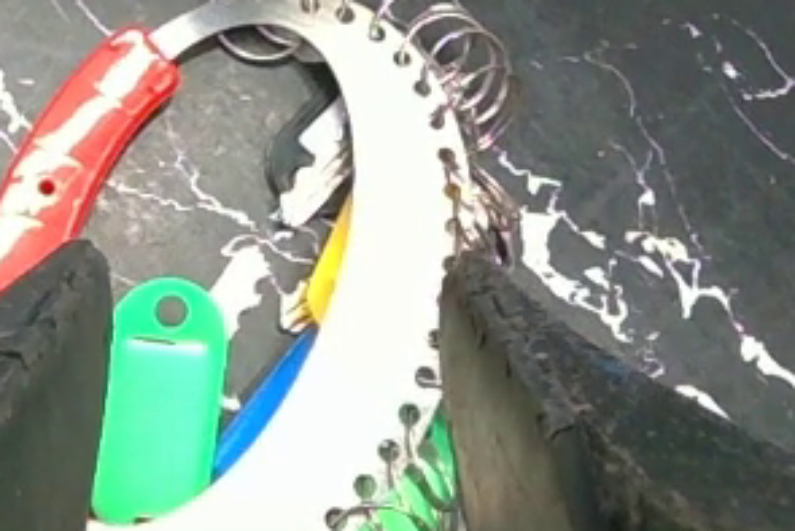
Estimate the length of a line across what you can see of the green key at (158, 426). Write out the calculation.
True size ≈ 4.3 cm
Opposite edges: (148, 515), (177, 277)
Apparent size = √((177 − 148)² + (515 − 277)²) = 240 px
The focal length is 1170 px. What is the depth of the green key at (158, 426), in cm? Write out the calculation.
Depth = focal length × true size ÷ apparent size = 1170 × 4.3 ÷ 240 = 21.0 cm
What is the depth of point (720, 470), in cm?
7.7
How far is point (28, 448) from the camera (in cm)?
10.4
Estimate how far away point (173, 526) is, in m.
0.21
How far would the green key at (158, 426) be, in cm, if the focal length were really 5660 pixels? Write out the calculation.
Depth = focal length × true size ÷ apparent size = 5660 × 4.3 ÷ 240 = 101.4 cm
